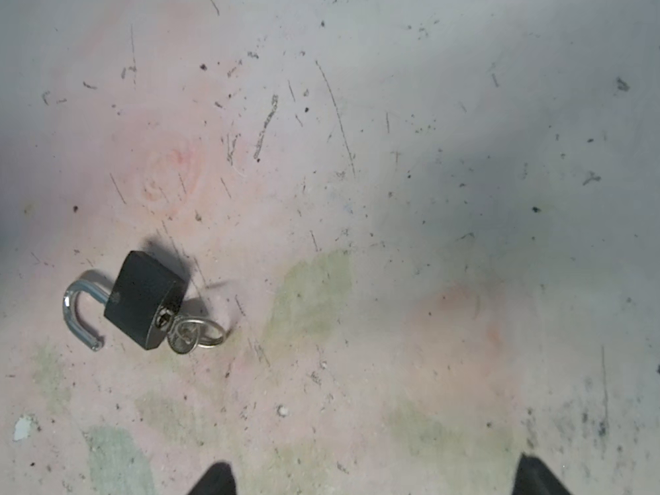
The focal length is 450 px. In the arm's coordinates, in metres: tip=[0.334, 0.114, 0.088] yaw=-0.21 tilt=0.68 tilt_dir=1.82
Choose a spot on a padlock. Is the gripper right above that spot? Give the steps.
Padlock: at (148, 290)
Where the gripper would land: (434, 402)
Gap right in the picture: about -0.121 m
Gap up in the picture: about 0.038 m
Picture right, in the arm's axes = (cos(yaw), sin(yaw)) = (cos(-0.21), sin(-0.21)) = (0.978, -0.208)
Picture up, in the arm's axes = (-sin(yaw), cos(yaw)) = (0.208, 0.978)
Move = gap right * picture right + gap up * picture up = -0.121 * (0.978, -0.208) + 0.038 * (0.208, 0.978) = (-0.110, 0.062) m
Target = tip + move = (0.334, 0.114) + (-0.110, 0.062) = (0.224, 0.176) m
Length of the move = sqrt((-0.110)^2 + 0.062^2) = 0.126 m
Lined up (within 0.02 m)? 0.126 >= 0.02, so no
